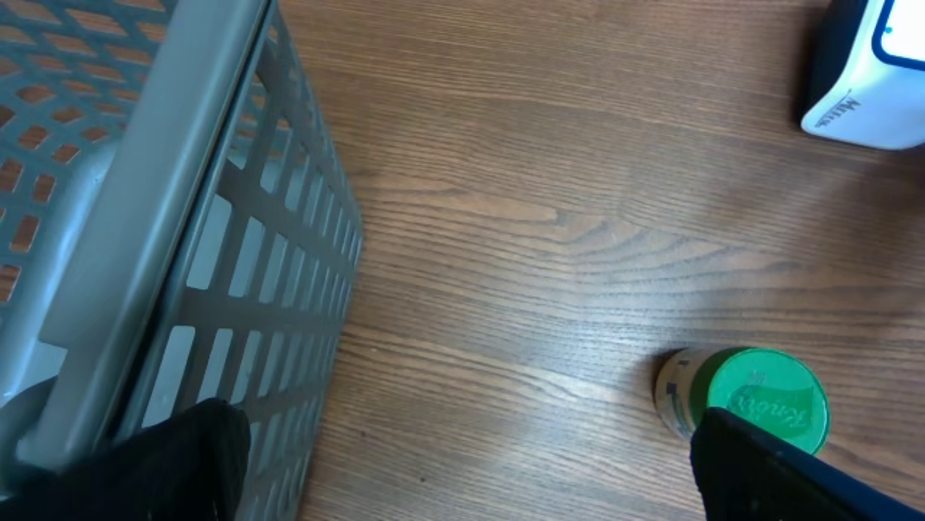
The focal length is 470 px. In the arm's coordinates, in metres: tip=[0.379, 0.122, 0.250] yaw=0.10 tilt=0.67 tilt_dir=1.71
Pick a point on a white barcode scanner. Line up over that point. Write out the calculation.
White barcode scanner: at (865, 94)
Spot straight below the gripper: (473, 381)
Offset right in the picture ≈ 0.271 m
Offset up in the picture ≈ 0.197 m
Picture right, in the arm's axes = (cos(yaw), sin(yaw)) = (cos(0.10), sin(0.10)) = (0.995, 0.100)
Picture up, in the arm's axes = (-sin(yaw), cos(yaw)) = (-0.100, 0.995)
Move = offset right × picture right + offset up × picture up = 0.271 × (0.995, 0.100) + 0.197 × (-0.100, 0.995) = (0.250, 0.223) m
Target = tip + move = (0.379, 0.122) + (0.250, 0.223) = (0.629, 0.345) m
Distance to move = √(0.250² + 0.223²) = 0.335 m
Lined up before the move (within 0.02 m)? 0.335 ≥ 0.02, so no
